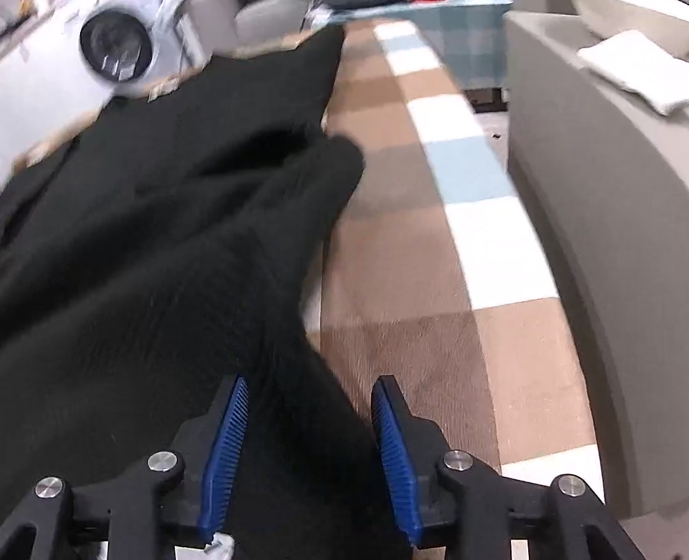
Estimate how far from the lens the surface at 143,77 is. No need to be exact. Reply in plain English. 2.01 meters, roughly.
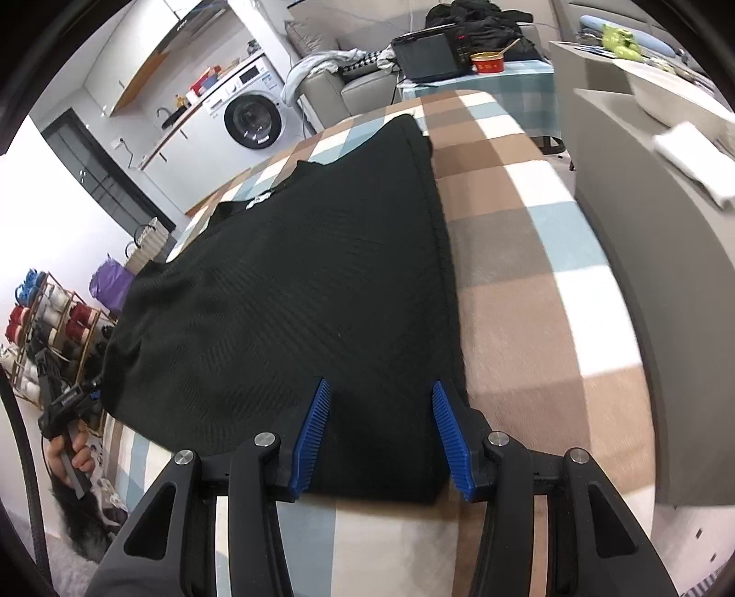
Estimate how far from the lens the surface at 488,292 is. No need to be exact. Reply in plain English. 0.18 meters, roughly.
